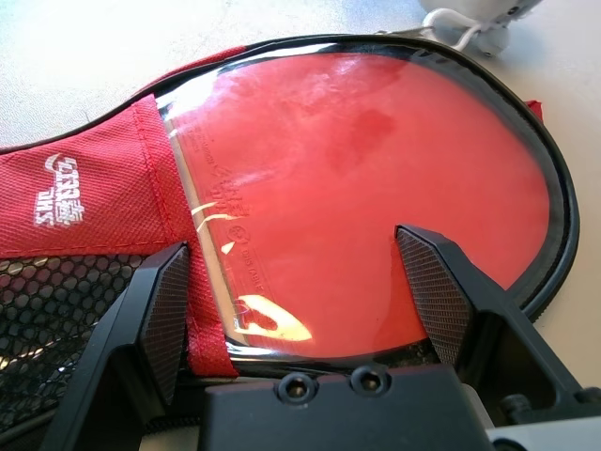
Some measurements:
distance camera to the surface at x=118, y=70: 191 millimetres.
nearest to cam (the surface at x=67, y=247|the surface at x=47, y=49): The surface at x=67, y=247.
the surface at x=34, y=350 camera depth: 116 millimetres.
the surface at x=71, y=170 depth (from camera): 142 millimetres.
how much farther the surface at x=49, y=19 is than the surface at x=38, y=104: 31 millimetres.
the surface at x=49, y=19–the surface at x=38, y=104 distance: 69 millimetres.
